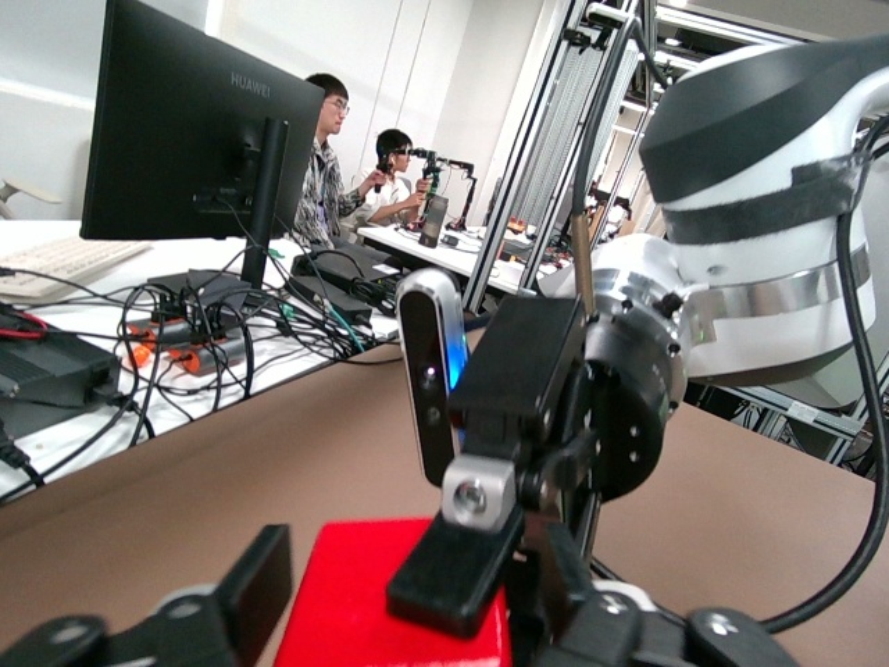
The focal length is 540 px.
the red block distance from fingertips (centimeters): 4
